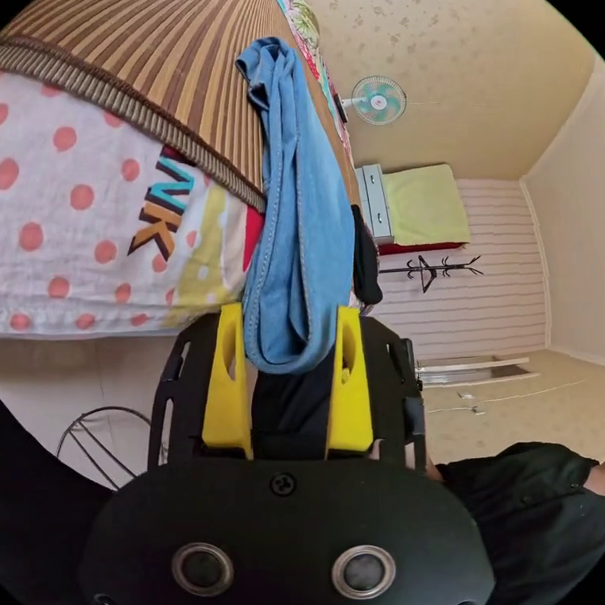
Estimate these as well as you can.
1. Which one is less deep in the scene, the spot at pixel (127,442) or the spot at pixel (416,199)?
The spot at pixel (127,442).
